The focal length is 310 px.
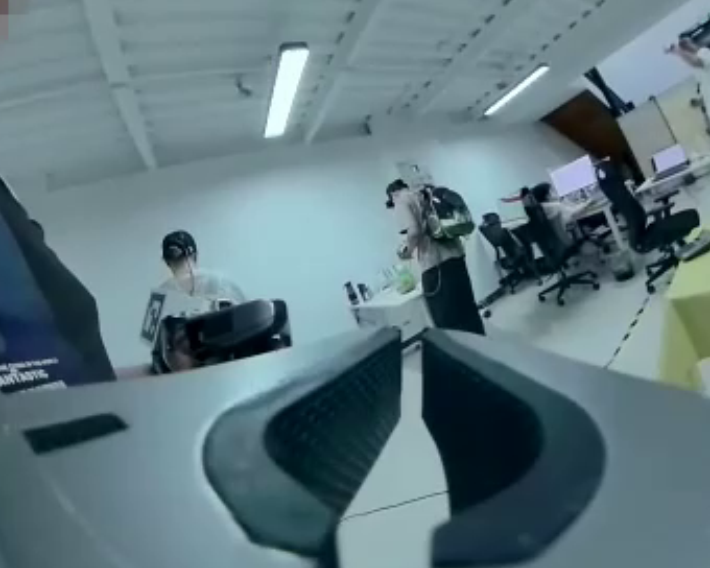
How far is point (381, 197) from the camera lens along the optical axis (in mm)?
4003

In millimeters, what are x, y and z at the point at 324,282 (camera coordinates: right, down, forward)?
(-349, -7, 3737)

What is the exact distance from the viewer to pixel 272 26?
1.855 meters

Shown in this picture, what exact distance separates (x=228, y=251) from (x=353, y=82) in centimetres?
235.1

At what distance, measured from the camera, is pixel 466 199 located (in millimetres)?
4416

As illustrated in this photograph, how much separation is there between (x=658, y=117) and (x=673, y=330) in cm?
682.0

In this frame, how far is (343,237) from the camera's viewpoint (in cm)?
382.9

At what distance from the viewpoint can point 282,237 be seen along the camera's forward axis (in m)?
3.634

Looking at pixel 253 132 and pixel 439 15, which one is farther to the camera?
pixel 253 132

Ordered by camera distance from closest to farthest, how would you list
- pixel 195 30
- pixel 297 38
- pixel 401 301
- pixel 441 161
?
pixel 195 30 < pixel 297 38 < pixel 401 301 < pixel 441 161

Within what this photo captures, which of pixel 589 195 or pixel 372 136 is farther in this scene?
pixel 372 136

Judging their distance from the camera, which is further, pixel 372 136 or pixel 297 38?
pixel 372 136

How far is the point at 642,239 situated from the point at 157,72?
13.870 ft

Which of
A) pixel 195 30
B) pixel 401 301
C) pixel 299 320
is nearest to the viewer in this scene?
pixel 195 30

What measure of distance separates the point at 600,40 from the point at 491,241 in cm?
357.1

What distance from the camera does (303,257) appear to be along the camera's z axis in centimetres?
369.0

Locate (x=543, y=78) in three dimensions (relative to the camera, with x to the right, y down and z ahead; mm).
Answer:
(3154, -3283, 3863)

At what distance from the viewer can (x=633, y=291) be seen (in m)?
2.298

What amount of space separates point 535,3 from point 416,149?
101.50 inches

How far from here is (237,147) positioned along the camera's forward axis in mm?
3493

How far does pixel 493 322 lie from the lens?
360.5cm

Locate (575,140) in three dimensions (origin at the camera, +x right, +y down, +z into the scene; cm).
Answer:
(507.0, -302.6, 560.3)

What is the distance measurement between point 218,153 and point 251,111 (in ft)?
2.571
